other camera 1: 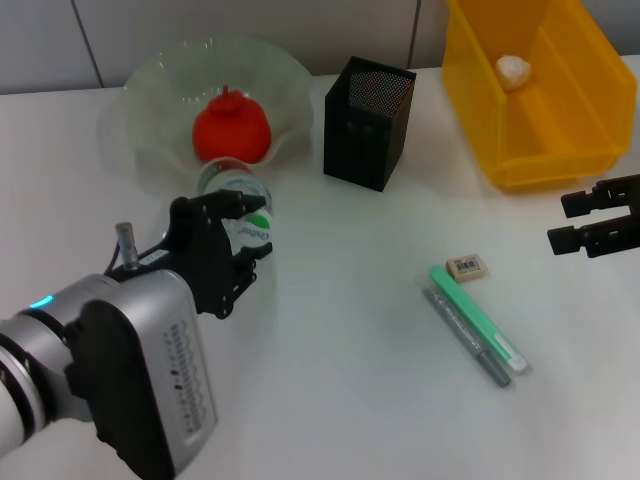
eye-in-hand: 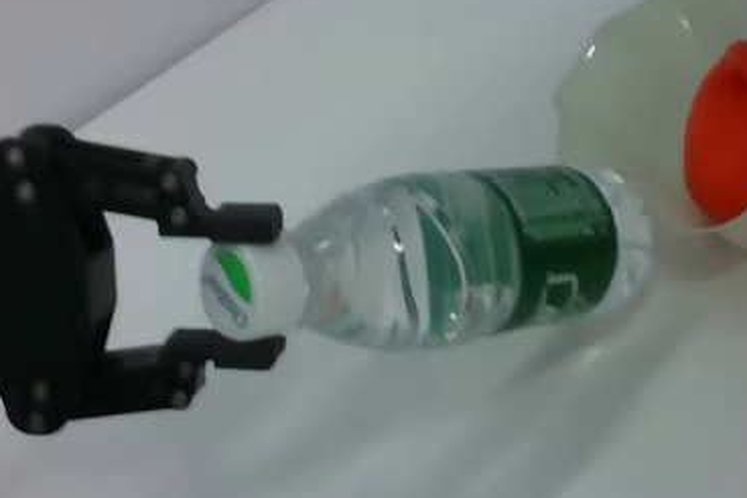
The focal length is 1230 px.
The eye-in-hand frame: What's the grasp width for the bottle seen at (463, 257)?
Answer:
6.2 cm
